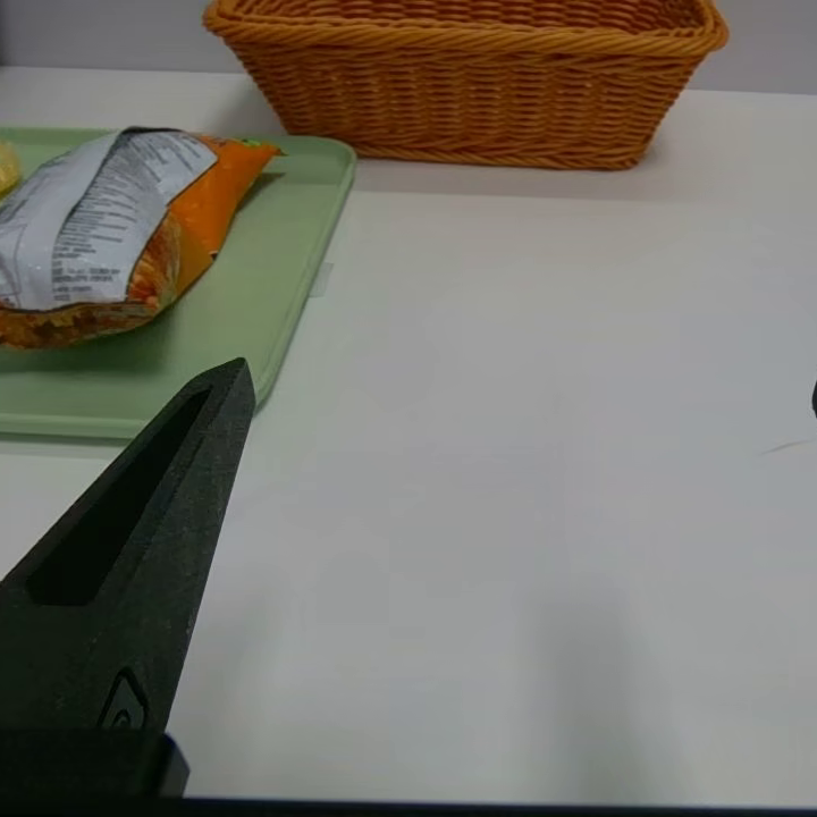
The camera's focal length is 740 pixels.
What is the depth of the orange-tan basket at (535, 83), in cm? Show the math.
Actual span: about 24.5 cm
Opposite edges: (258, 84), (684, 84)
Span in pixels = 684 - 258 = 426 px
Depth = focal length * actual span / span in pixels = 740 * 24.5 / 426 = 42.6 cm
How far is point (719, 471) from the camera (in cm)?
26.8
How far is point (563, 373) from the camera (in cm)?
30.8
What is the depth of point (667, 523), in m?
0.250
